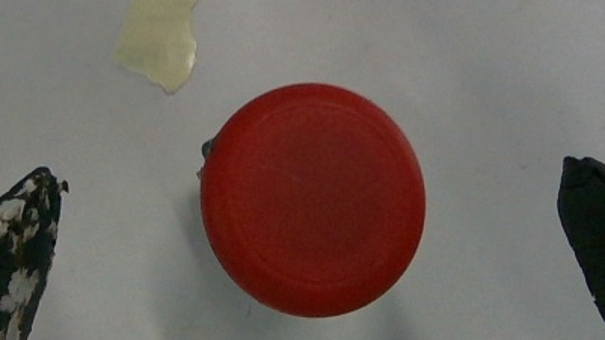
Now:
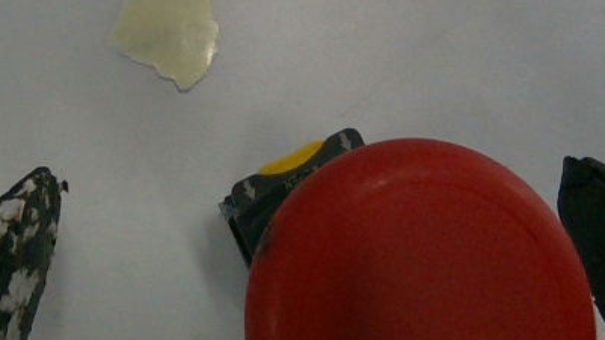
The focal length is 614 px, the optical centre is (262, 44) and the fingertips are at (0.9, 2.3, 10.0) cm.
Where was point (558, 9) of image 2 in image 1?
[466, 23]
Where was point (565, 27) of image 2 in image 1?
[471, 37]
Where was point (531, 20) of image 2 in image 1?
[444, 32]
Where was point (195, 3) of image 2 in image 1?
[177, 26]
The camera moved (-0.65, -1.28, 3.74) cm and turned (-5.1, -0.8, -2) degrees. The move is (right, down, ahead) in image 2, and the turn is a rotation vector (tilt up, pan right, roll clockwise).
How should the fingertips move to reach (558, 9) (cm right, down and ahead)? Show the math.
In image 1: (466, 23)
Lens distortion: small
Without the rotation = (466, 23) rotated by (5.1, 0.8, 2) degrees = (479, -25)
Shift in x = 479 - 558 = -79 px
Pixels from centre = 479 - 262 = 217 px
Depth = (focal length * move right - pixels from centre * move ahead) / shift = (614 * (-0.65) - 217 * 3.74) / (-79) = (-399.1 - 811.58) / (-79) = -1210.68 / (-79) = 15.3 cm
Right of the camera = (x - centre x) * depth / focal length = (558 - 262) * 15.3 / 614 = 7.4 cm
Down from the camera = (y - centre y) * depth / focal length = (9 - 44) * 15.3 / 614 = -0.9 cm
Offset = (right, down, depth) - fingertips = (7.4, -0.9, 15.3) - (0.9, 2.3, 10.0) = (6.5, -3.2, 5.3) cm
Between the fingers? no
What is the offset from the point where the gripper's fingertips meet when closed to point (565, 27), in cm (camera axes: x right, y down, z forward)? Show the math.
In image 1: (471, 37)
Lens distortion: small
Without the rotation = (471, 37) rotated by (5.1, 0.8, 2) degrees = (483, -10)
Shift in x = 483 - 565 = -82 px
Pixels from centre = 483 - 262 = 221 px
Depth = (focal length * move right - pixels from centre * move ahead) / shift = (614 * (-0.65) - 221 * 3.74) / (-82) = (-399.1 - 826.54) / (-82) = -1225.64 / (-82) = 14.9 cm
Right of the camera = (x - centre x) * depth / focal length = (565 - 262) * 14.9 / 614 = 7.4 cm
Down from the camera = (y - centre y) * depth / focal length = (27 - 44) * 14.9 / 614 = -0.4 cm
Offset = (right, down, depth) - fingertips = (7.4, -0.4, 14.9) - (0.9, 2.3, 10.0) = (6.5, -2.7, 4.9) cm
Between the fingers? no
